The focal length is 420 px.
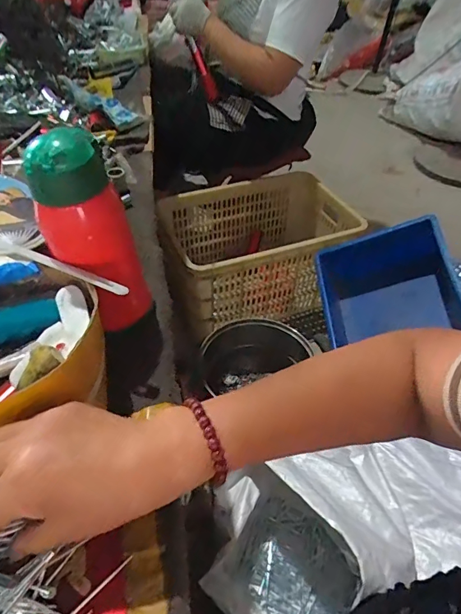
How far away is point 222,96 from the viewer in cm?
139.0

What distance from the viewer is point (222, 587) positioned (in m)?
0.741

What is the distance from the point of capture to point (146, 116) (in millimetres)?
966

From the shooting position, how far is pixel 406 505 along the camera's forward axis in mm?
762

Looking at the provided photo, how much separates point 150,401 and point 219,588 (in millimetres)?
530

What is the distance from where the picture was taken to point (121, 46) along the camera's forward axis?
135.0 cm

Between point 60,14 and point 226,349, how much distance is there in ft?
3.899

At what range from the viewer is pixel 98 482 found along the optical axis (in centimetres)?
25.7

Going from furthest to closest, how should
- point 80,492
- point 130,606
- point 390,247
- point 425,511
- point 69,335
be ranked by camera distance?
point 390,247, point 425,511, point 69,335, point 130,606, point 80,492

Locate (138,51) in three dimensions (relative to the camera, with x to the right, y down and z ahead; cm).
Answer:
(-29.1, -81.2, 133.2)

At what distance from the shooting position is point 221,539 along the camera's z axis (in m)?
0.764

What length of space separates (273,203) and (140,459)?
4.950 ft

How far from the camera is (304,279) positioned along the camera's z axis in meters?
1.323

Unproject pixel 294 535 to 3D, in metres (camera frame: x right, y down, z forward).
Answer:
(0.132, 0.474, 0.869)

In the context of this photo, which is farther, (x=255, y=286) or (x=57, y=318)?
(x=255, y=286)

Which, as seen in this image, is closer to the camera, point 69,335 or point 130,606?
point 130,606

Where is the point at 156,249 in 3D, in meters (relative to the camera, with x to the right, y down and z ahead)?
(-0.100, -0.078, 0.572)

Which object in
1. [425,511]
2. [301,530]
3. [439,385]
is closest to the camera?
[439,385]

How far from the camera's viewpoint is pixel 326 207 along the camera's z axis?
1.524 m

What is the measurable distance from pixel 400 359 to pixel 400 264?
1.053 m

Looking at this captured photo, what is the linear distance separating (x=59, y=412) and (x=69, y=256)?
6.29 inches

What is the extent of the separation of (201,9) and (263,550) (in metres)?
1.447

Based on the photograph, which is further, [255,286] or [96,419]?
[255,286]
